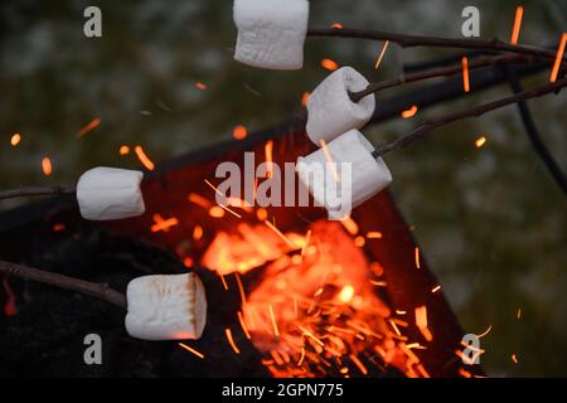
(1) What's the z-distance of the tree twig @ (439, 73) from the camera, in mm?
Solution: 405 mm.
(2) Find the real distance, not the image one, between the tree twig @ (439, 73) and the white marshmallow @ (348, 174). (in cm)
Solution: 4.8 cm.
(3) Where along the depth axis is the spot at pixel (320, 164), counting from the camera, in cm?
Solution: 41.6 cm.
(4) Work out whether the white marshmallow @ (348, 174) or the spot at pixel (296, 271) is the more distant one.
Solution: The spot at pixel (296, 271).
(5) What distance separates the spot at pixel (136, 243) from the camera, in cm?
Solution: 54.5 cm.
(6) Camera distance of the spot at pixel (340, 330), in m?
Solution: 0.544 m.
